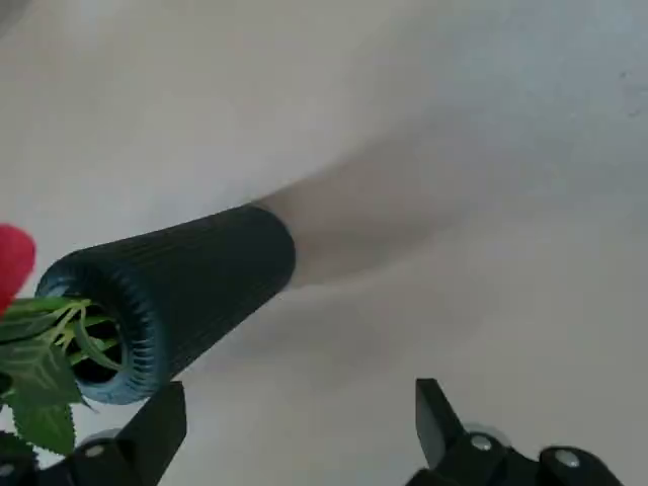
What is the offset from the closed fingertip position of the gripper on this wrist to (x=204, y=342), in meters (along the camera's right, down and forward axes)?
(-0.068, 0.007, 0.091)

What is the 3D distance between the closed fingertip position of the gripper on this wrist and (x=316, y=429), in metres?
0.293

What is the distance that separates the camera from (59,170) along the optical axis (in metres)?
0.442

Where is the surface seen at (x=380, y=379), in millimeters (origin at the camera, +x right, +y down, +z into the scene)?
(53, 129, 376)

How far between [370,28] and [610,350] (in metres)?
0.319

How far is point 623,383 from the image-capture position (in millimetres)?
309

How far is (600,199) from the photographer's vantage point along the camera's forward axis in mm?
287

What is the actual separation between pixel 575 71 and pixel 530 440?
0.303 metres

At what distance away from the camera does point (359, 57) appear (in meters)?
0.319

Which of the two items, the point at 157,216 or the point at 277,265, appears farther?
the point at 157,216

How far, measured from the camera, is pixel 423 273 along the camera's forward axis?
340mm

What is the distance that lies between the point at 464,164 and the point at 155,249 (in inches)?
9.28

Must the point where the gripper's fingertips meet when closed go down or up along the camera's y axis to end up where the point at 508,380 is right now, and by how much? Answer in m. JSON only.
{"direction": "down", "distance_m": 0.063}

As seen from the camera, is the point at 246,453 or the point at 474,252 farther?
the point at 246,453

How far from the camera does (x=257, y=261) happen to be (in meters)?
0.307

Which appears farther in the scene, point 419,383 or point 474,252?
point 474,252

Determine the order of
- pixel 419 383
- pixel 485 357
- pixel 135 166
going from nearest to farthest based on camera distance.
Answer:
pixel 419 383, pixel 485 357, pixel 135 166

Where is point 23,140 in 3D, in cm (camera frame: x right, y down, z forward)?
(-34.8, -12.1, 44.9)

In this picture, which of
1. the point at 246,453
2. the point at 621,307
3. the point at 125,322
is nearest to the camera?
the point at 125,322

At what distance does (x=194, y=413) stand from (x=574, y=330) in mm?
407

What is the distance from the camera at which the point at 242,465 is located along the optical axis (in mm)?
455

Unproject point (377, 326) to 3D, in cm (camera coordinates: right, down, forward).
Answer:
(4.8, 7.6, 36.5)

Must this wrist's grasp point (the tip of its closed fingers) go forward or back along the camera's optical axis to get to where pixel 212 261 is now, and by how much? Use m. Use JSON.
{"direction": "forward", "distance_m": 0.106}

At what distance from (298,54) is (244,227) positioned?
0.510 ft

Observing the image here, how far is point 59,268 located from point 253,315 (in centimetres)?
20.9

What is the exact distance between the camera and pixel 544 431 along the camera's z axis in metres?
0.337

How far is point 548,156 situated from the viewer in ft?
0.956
